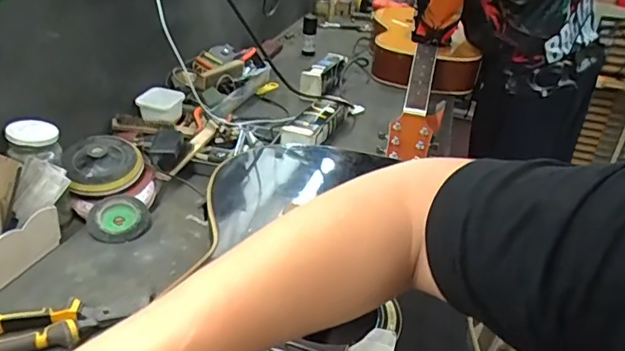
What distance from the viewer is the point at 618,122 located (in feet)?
6.40

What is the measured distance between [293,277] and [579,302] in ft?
0.54

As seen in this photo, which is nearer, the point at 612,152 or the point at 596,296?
the point at 596,296

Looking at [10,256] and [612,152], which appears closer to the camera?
[10,256]

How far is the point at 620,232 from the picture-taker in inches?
9.76

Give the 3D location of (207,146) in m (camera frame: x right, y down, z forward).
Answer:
(-0.188, -0.051, 0.895)

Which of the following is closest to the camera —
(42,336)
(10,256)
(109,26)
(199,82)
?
(42,336)

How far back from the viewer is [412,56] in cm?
128.1

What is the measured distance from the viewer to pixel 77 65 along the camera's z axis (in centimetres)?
79.9

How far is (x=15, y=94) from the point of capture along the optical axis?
0.67 metres

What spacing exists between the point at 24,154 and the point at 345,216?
0.50 m

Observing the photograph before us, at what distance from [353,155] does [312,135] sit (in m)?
0.22

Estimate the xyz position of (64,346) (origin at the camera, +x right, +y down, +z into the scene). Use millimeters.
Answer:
(-257, 177, 519)

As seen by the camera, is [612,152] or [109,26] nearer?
[109,26]

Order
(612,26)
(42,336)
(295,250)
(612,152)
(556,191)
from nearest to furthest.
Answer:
(556,191) < (295,250) < (42,336) < (612,26) < (612,152)

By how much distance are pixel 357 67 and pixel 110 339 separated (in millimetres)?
1220

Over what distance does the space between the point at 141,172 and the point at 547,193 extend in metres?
0.65

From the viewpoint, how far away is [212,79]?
1.10 metres

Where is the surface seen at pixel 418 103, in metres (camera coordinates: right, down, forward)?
(0.217, -0.147, 1.025)

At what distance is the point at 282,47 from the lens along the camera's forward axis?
159.6 cm

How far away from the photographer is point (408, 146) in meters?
0.91

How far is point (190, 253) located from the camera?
2.214ft

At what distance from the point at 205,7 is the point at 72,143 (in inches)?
22.05
